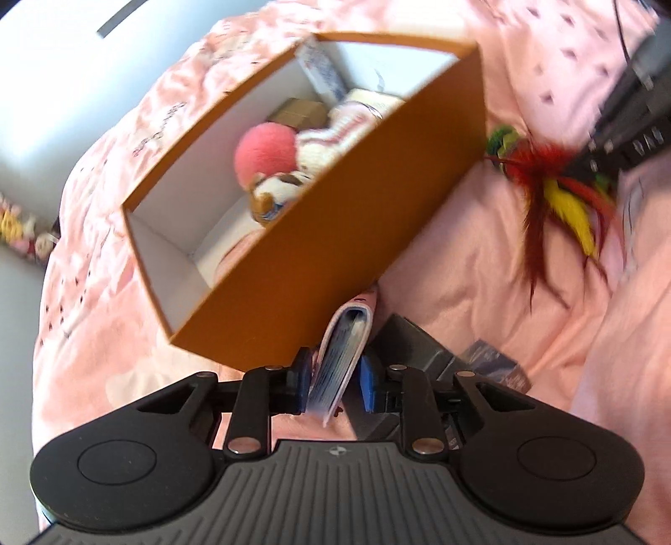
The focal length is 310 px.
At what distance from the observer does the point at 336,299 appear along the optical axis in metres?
0.23

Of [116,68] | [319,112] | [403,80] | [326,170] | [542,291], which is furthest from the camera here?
[116,68]

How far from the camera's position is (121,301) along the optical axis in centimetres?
36.2

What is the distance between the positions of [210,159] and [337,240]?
21.2cm

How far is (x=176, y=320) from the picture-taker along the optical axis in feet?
0.59

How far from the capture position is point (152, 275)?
20.6 centimetres

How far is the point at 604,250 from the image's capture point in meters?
0.17

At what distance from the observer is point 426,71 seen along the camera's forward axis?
236mm

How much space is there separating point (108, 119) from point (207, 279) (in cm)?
201.8

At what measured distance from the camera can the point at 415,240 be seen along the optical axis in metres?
0.25

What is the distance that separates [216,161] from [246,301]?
222 millimetres

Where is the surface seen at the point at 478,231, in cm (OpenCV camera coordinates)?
(11.1, -3.7, 22.6)

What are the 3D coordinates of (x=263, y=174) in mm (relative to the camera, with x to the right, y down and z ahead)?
(-65, -94, 263)

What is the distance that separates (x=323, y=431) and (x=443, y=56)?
324 mm

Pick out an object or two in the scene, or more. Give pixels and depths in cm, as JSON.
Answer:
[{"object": "pink-covered booklet", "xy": [342, 356], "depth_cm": 14.1}]

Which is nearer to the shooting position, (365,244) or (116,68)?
(365,244)

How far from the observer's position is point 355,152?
161mm

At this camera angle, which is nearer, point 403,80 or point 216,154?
point 403,80
